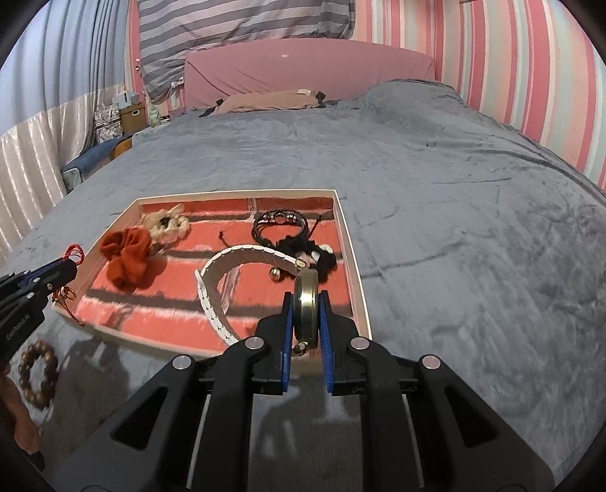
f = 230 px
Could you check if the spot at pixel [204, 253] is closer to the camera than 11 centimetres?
No.

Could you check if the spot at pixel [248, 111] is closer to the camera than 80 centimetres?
No.

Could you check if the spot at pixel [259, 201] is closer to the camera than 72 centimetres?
Yes.

